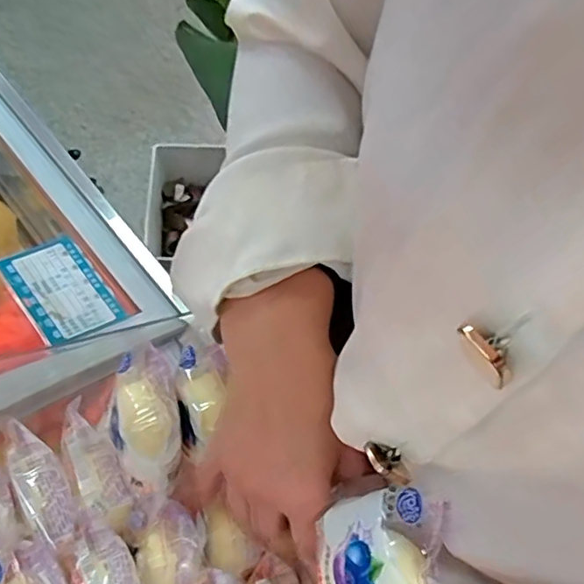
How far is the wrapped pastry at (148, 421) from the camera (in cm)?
37.9
